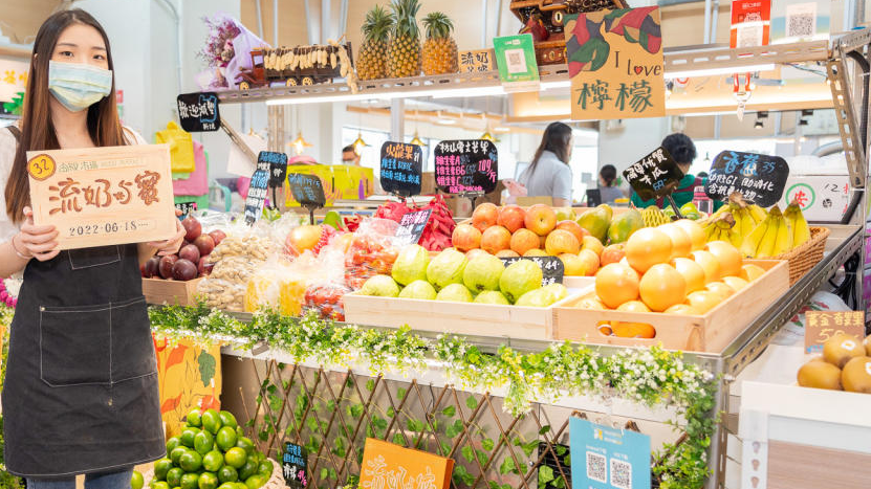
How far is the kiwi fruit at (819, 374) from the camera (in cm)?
163.9
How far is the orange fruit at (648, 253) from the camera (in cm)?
214.3
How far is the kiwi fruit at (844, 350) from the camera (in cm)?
167.0
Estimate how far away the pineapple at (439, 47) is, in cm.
326.4
